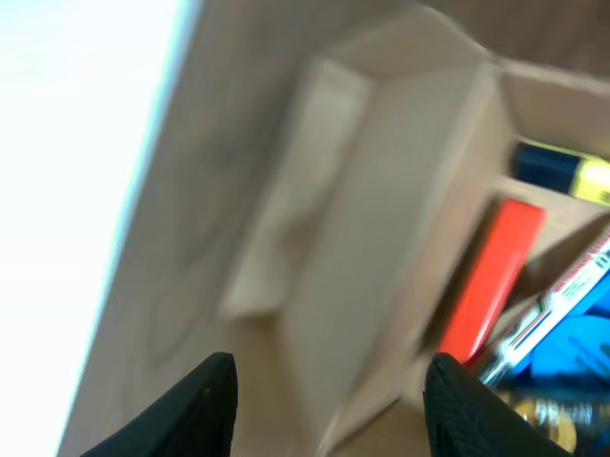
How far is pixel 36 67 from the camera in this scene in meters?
0.354

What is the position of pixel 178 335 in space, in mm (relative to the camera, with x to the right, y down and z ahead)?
(-117, 100, 389)

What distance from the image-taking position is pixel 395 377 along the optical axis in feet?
0.785

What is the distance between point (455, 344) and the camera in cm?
22.1

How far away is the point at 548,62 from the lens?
9.46 inches

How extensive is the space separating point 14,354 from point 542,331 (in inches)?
17.76

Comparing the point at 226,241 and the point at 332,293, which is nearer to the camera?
the point at 332,293

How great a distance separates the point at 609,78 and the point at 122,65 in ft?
1.255

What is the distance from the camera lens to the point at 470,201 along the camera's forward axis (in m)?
0.208

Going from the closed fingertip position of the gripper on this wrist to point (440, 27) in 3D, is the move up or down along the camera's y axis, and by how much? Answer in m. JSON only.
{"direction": "up", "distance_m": 0.115}

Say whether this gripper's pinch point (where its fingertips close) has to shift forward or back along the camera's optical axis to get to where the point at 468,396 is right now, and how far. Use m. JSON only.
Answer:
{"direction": "back", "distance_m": 0.026}

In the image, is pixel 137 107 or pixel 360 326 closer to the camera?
pixel 360 326

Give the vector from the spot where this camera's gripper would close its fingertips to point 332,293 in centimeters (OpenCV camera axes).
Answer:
(1.2, 0.4, 14.1)

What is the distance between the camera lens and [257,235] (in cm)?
29.8

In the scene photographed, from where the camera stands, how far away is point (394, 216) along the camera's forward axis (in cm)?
19.8

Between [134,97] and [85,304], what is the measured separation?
219 millimetres

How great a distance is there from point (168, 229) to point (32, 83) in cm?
16.4

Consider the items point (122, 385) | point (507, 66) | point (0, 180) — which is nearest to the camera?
point (507, 66)

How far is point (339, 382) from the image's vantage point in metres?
0.194

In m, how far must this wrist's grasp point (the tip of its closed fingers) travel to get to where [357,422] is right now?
0.136

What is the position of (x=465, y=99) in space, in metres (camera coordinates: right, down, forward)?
(0.069, -0.055, 0.172)

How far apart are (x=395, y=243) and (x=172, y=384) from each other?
293mm

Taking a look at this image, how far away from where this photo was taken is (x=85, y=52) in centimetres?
36.8

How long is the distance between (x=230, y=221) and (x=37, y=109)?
0.609 feet

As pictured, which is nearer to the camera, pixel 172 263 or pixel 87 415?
pixel 172 263

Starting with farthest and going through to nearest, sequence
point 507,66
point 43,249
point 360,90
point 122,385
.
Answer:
point 122,385 > point 43,249 > point 360,90 > point 507,66

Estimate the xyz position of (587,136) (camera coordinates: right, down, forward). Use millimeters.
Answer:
(138, -45, 192)
